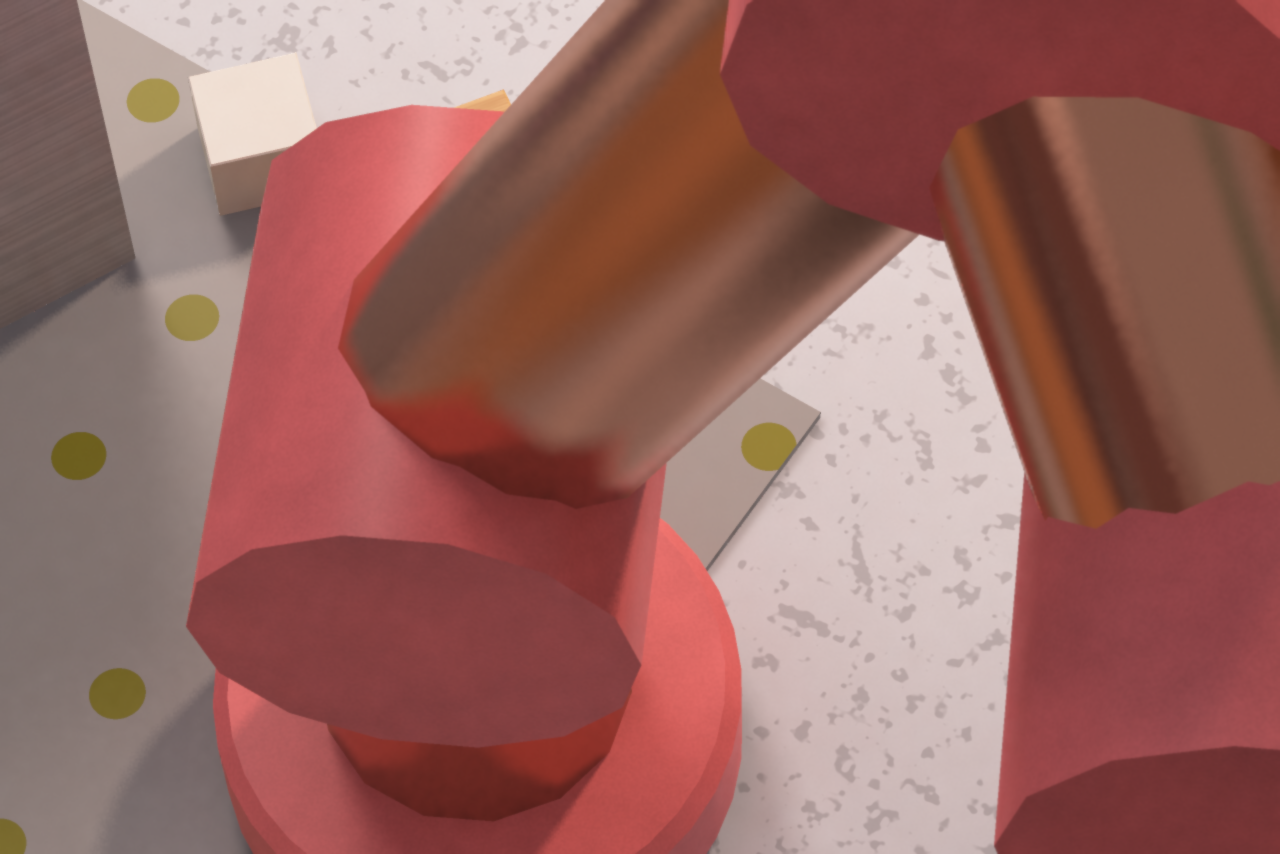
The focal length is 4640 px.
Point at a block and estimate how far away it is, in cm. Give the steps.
Location: (249, 125)
Opposite edges: (203, 147), (313, 119)
Span in the image = sqrt((313 - 203)**2 + (147 - 119)**2) = 114 px
Actual span ~ 3.0 cm
Distance = focal length * actual span / span in the image = 4640 * 3.0 / 114 = 122.1 cm
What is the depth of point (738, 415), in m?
1.221
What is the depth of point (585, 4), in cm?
129.0
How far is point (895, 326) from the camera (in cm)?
123.6
